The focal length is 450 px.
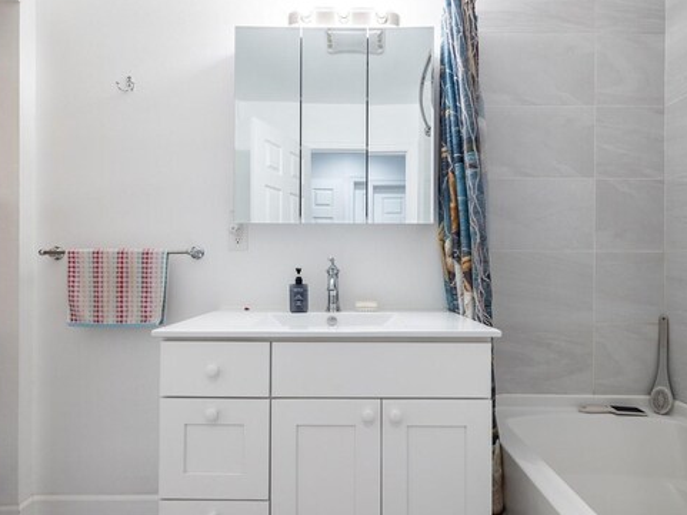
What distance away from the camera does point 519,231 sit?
178cm

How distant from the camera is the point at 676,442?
5.14ft

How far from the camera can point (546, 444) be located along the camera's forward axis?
5.33ft

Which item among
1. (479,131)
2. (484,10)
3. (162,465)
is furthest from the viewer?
(484,10)

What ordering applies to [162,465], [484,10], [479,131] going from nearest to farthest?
[162,465] → [479,131] → [484,10]

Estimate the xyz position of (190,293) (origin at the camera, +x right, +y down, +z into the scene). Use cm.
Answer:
(-62, 15, 183)

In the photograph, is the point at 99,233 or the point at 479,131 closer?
the point at 479,131

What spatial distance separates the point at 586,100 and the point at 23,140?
7.31 feet

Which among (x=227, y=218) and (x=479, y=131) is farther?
(x=227, y=218)

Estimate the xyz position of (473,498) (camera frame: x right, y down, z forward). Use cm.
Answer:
(36, 67, 121)

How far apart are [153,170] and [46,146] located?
450mm

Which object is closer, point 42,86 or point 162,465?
point 162,465

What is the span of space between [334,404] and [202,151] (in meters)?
1.17

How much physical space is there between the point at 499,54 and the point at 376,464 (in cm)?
160

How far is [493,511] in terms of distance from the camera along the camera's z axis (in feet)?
4.49

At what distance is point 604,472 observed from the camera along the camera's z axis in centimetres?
158

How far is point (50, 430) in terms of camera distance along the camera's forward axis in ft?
5.99

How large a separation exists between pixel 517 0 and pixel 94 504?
2.63 m

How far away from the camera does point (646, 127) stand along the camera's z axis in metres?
1.77

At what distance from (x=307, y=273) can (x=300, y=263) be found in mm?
50

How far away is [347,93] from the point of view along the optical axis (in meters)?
1.75

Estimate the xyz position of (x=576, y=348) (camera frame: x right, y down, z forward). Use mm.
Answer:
(932, 367, 1768)

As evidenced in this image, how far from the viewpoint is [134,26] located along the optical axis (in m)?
1.86
